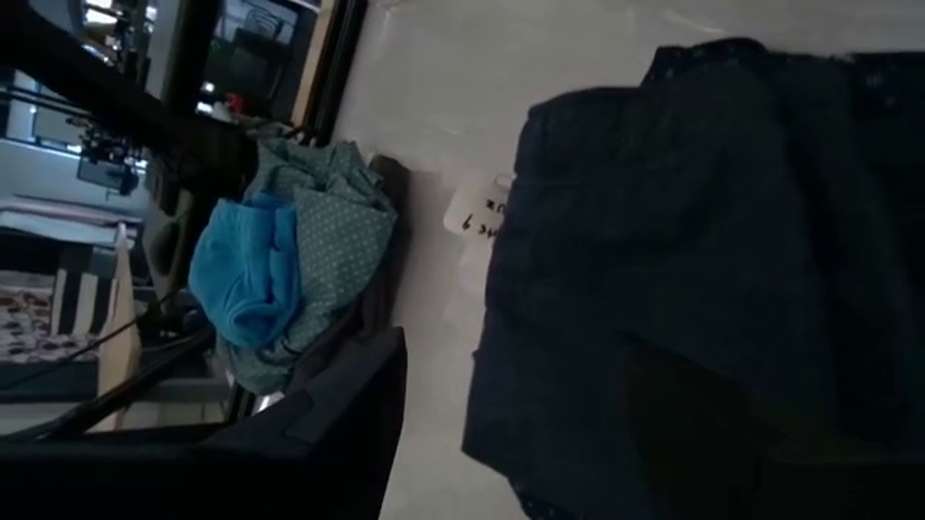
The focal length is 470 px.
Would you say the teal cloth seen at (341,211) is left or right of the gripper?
left
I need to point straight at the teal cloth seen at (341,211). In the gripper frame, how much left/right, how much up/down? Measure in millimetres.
left by 116 mm, down by 44 mm
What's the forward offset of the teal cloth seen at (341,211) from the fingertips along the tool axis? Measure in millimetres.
294 mm
